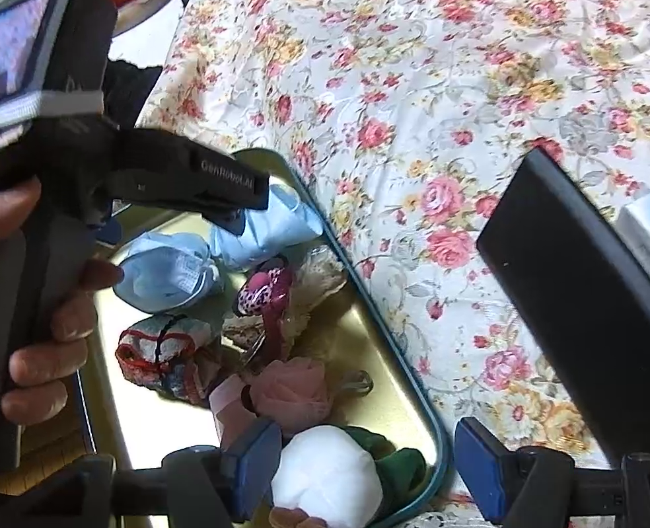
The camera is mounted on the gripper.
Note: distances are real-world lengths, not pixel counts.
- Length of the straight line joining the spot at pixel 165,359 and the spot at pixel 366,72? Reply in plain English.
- Just about 244 mm.
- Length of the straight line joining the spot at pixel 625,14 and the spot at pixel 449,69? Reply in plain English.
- Just about 203 mm.
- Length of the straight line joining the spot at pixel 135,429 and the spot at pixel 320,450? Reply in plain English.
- Just about 160 mm.
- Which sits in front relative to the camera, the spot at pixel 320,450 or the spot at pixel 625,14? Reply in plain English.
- The spot at pixel 320,450 is in front.
